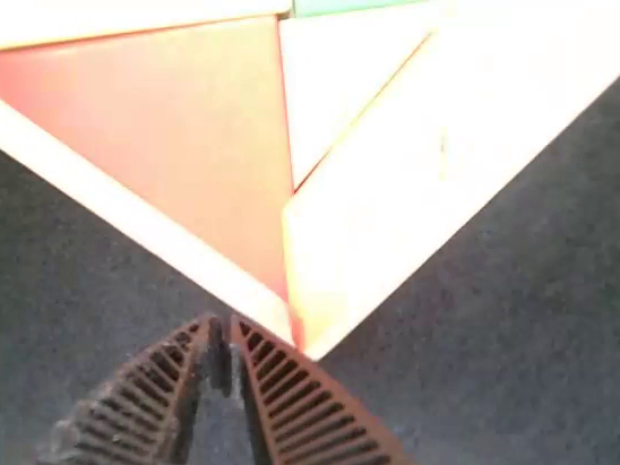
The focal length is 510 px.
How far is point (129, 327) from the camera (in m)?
0.147
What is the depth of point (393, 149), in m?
0.117
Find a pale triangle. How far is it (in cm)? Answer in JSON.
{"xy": [339, 57], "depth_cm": 10.9}
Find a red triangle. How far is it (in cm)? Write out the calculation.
Location: (175, 112)
Edges: (120, 181), (232, 22)
Apparent span = √((232 - 120)² + (181 - 22)²) = 194 px
Physical span ≈ 4.4 cm
Distance from the camera = focal length · physical span / apparent span = 510 · 4.4 / 194 = 11.6 cm
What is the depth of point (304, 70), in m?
0.110
